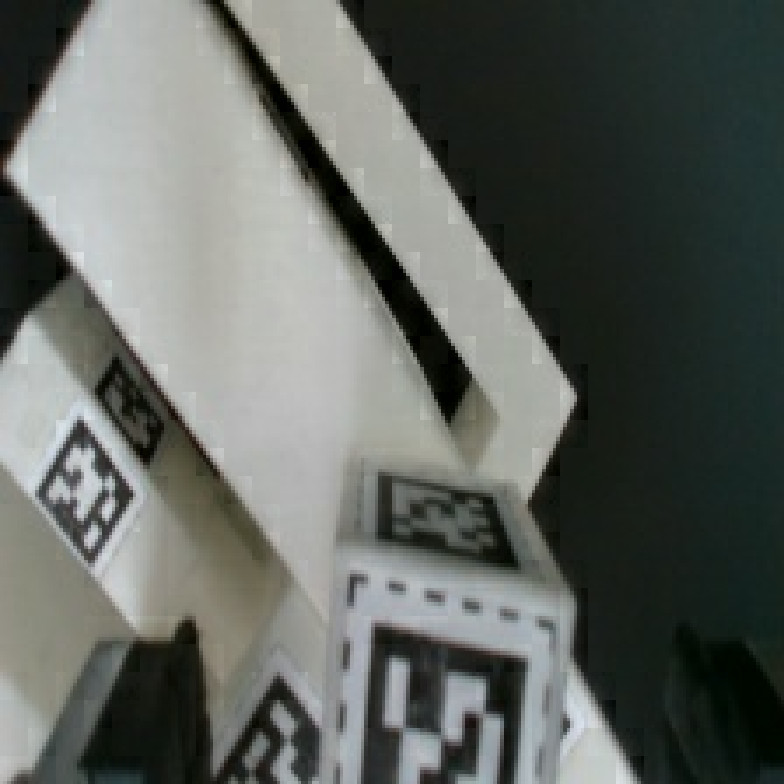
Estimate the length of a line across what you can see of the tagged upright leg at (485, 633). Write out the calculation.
Real size ~ 2.8 cm
Edges: (330, 621), (571, 641)
Size in the image = sqrt((571 - 330)**2 + (641 - 621)**2) = 242 px
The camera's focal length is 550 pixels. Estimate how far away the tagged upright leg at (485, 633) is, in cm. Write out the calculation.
Distance = focal length * real size / size in the image = 550 * 2.8 / 242 = 6.4 cm
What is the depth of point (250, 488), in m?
0.098
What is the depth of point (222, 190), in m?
0.089
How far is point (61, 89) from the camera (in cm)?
8.3
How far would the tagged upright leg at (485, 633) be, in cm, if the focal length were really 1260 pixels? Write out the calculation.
Distance = focal length * real size / size in the image = 1260 * 2.8 / 242 = 14.6 cm
